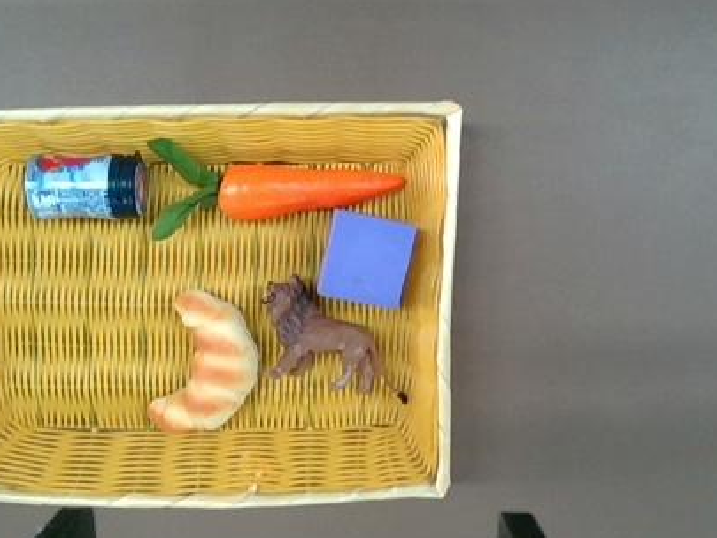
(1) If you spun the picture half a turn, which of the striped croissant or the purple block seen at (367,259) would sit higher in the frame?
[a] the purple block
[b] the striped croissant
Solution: b
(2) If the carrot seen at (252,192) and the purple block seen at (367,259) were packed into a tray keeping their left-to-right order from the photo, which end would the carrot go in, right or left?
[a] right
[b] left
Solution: b
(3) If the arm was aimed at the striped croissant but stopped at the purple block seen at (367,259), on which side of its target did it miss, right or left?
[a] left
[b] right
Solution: b
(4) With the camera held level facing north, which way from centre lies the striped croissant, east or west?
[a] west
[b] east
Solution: a
